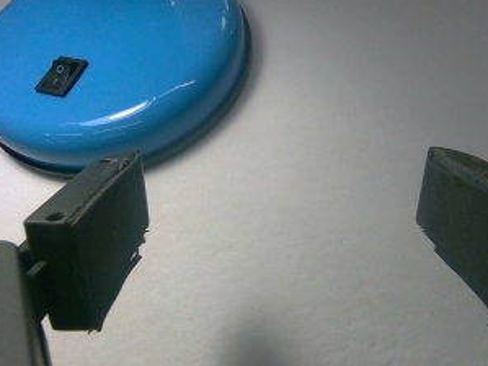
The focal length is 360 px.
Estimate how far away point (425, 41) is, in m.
0.18
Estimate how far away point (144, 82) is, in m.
0.15
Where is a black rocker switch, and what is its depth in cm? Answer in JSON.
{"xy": [61, 75], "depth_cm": 15.6}
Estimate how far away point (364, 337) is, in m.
0.12
